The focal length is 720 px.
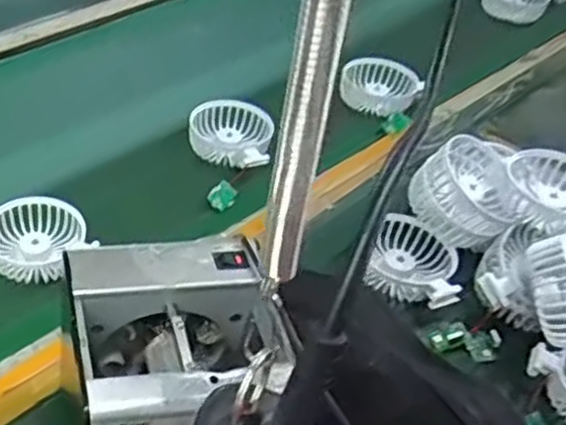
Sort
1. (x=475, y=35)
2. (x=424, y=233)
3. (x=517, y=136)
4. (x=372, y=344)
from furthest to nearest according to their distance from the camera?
(x=475, y=35)
(x=517, y=136)
(x=424, y=233)
(x=372, y=344)

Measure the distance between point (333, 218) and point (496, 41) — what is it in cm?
47.6

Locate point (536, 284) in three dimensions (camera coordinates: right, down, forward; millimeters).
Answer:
(192, 59, 616)

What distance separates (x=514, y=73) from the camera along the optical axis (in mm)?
937

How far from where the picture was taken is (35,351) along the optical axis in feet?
1.753

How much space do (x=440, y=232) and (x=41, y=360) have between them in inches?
14.29

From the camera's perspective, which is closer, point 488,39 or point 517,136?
point 517,136

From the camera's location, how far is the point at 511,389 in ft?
1.996

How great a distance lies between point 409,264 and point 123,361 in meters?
0.306

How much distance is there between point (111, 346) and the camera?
466 mm

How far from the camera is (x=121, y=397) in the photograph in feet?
1.179

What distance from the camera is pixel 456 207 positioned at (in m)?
0.650

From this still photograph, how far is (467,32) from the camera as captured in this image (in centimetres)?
107.1

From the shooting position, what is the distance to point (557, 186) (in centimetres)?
66.3

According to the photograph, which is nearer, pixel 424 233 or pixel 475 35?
pixel 424 233

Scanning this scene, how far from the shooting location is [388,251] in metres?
0.680

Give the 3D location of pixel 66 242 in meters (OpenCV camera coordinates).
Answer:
(-0.192, 0.026, 0.621)

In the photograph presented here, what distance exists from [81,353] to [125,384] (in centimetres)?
3.5

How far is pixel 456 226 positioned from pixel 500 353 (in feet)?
0.362

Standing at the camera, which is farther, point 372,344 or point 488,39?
point 488,39

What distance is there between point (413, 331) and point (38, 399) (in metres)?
0.308

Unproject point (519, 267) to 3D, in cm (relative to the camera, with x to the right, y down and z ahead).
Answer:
(19.1, 4.9, 65.3)

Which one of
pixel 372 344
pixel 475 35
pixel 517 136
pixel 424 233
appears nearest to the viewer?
pixel 372 344
